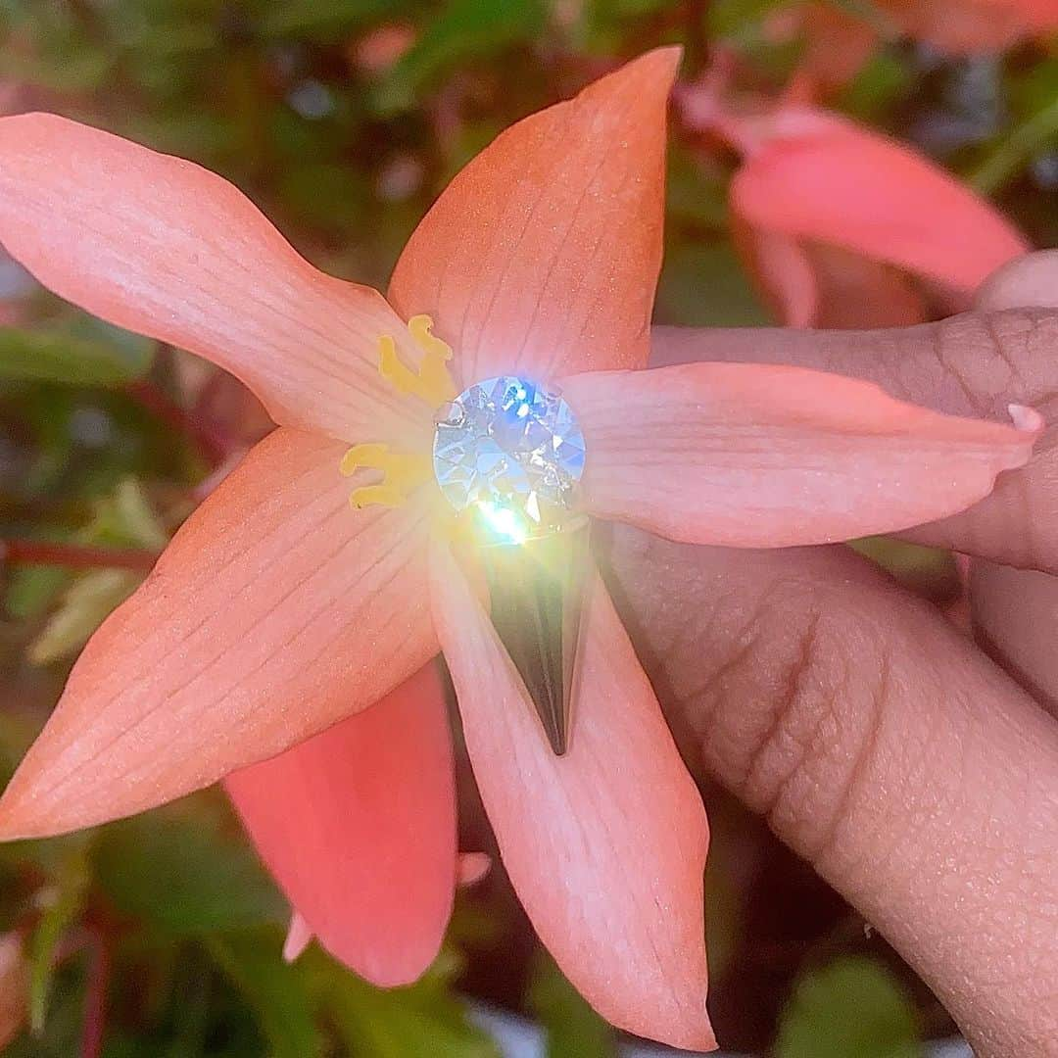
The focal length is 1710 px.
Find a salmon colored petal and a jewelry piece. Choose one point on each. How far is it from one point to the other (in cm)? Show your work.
Salmon colored petal: pixel (779, 453), depth ≈ 10.0 cm
Jewelry piece: pixel (523, 525), depth ≈ 10.9 cm
Difference in the image plane ≈ 1.6 cm
Depth difference = 10.9 - 10.0 = 0.9 cm
Straight-line distance = sqrt(difference in the image plane^2 + depth difference^2) = sqrt(1.6^2 + 0.9^2) = 1.8 cm
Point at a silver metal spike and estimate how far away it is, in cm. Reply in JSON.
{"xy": [541, 617], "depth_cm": 10.9}
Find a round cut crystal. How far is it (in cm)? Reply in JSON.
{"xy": [510, 455], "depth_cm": 10.7}
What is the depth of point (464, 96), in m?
0.203
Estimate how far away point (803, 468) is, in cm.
10.0
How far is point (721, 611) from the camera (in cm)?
13.0
